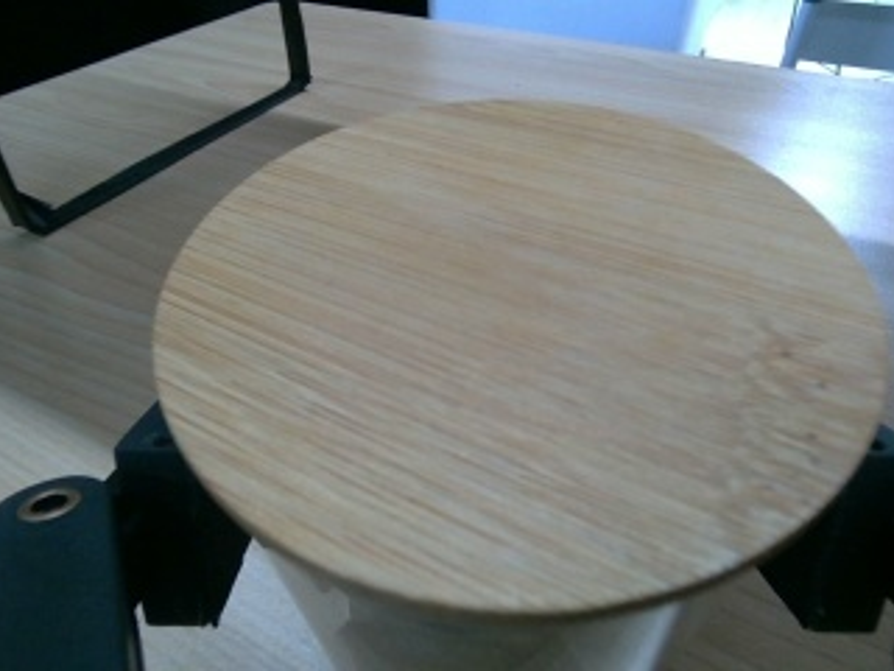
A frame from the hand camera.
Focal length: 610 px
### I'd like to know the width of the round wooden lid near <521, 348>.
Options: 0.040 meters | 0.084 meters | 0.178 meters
0.084 meters

